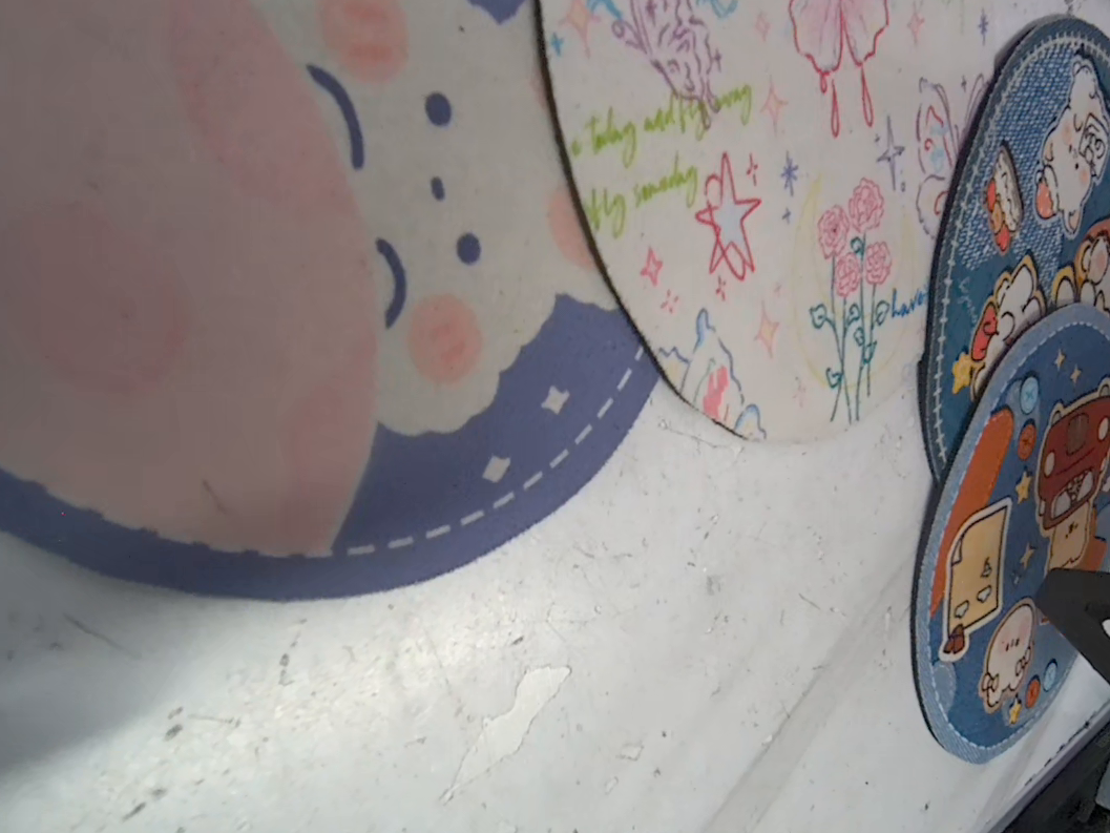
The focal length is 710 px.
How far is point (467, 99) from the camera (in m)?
0.131
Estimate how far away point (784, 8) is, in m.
0.170
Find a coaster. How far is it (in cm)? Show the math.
Position in the image: (1030, 508)
Edge pixels: (943, 745), (1103, 314)
Size in pixels = √((1103 − 943)² + (745 − 314)²) = 460 px
Real size ≈ 18.1 cm
Distance from the camera = focal length × real size ÷ size in pixels = 710 × 18.1 ÷ 460 = 27.9 cm
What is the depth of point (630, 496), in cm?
17.0
